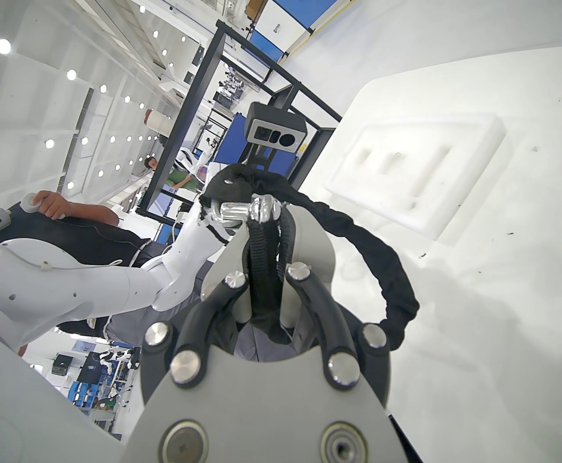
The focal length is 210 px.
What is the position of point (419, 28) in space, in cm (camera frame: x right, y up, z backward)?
(144.2, 185.6, -186.1)

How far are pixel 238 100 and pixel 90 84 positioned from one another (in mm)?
3229

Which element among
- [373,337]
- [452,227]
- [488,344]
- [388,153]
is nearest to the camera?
[373,337]

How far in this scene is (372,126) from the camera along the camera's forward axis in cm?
51.2

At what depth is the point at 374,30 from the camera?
8.491ft

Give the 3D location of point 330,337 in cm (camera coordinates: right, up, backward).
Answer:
(1.8, -3.6, -6.3)

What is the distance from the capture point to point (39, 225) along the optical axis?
599 mm

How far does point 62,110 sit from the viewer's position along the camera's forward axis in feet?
10.663

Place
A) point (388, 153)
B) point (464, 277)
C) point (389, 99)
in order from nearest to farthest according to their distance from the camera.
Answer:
point (464, 277) → point (388, 153) → point (389, 99)

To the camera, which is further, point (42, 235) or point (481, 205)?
point (42, 235)

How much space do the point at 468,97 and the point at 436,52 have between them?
6.460 feet

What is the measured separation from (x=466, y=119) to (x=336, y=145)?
40.1 cm

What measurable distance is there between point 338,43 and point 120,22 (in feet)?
12.995

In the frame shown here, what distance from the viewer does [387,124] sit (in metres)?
0.469

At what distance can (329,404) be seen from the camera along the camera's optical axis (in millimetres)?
50

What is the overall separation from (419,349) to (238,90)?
651.6 cm

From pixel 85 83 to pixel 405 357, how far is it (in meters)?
5.342

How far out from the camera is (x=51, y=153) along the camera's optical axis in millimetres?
3374

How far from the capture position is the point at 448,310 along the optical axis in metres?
0.275

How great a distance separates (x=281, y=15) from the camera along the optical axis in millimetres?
4506

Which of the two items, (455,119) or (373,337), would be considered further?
(455,119)

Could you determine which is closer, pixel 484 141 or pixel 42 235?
pixel 484 141

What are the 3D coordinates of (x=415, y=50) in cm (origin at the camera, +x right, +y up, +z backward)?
(133.0, 157.0, -181.3)
